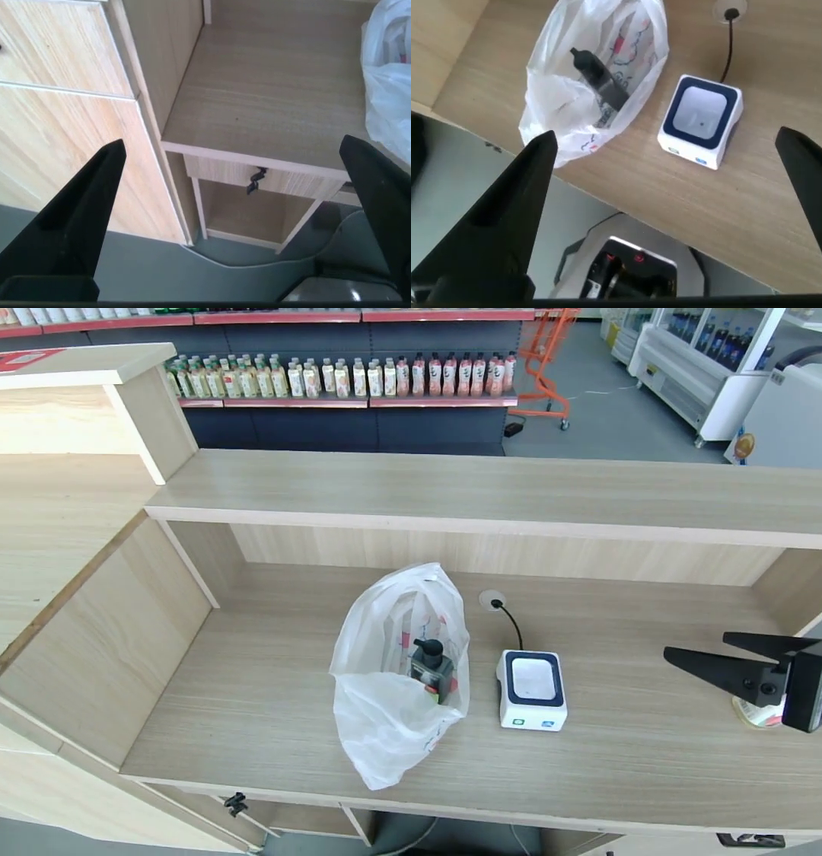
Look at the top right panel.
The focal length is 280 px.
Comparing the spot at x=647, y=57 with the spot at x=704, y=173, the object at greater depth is the spot at x=647, y=57.
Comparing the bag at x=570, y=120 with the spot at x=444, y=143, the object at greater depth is the spot at x=444, y=143.
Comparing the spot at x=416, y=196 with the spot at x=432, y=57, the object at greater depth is the spot at x=416, y=196.
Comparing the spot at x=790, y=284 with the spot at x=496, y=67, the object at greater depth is the spot at x=496, y=67.
